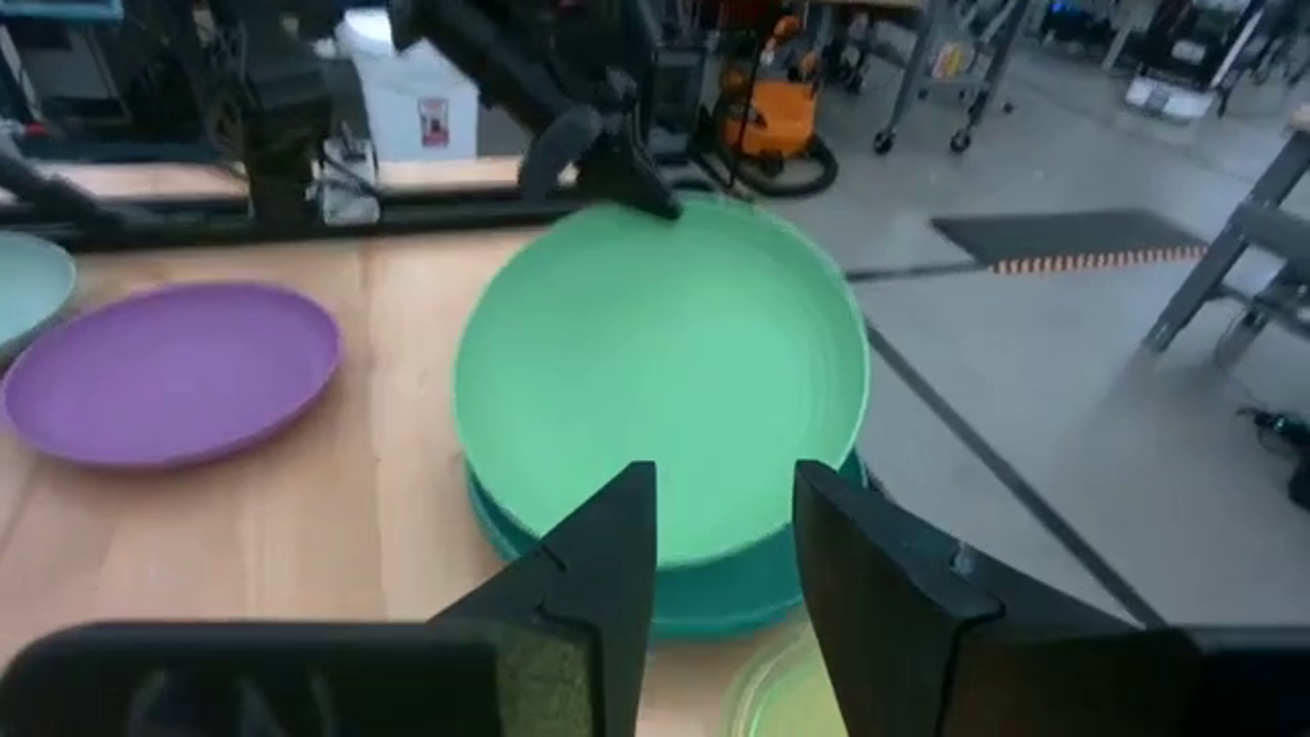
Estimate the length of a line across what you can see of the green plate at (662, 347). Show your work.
Physical size ≈ 23.5 cm
Opposite edges: (469, 325), (857, 425)
Apparent size = sqrt((857 - 469)^2 + (425 - 325)^2) = 401 px
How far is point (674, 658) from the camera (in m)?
0.352
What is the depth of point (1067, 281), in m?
2.686
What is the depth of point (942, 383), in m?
2.039
